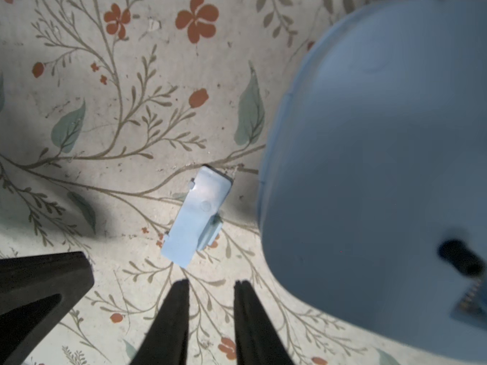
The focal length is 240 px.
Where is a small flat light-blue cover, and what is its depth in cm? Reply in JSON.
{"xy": [196, 217], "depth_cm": 12.8}
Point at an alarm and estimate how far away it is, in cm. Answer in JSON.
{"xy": [383, 168], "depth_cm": 6.5}
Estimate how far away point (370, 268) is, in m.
0.074
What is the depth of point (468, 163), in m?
0.061
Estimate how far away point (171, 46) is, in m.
0.106
